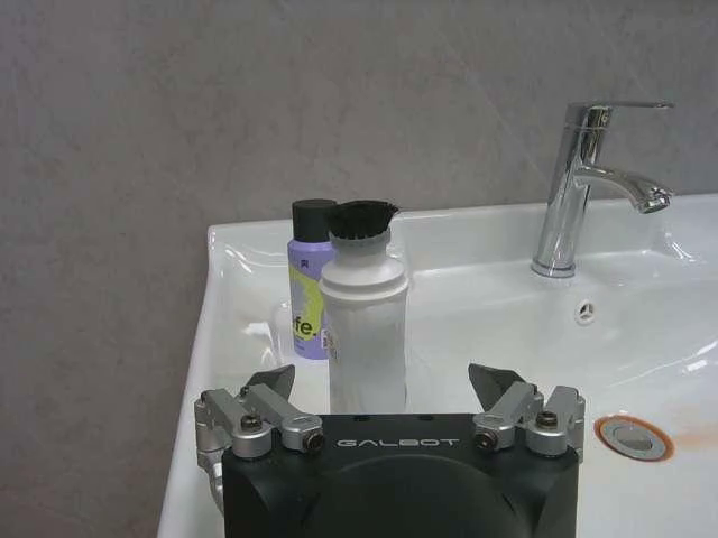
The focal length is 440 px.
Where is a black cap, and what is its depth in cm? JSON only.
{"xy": [310, 224], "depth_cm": 31.7}
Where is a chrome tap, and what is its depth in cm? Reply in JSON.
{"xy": [577, 170], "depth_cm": 46.7}
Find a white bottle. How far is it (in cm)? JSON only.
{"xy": [365, 283], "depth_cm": 18.8}
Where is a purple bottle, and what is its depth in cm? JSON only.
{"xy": [310, 249], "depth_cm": 31.9}
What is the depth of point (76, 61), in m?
0.40
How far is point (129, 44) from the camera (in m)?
0.40
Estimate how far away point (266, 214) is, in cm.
48.9
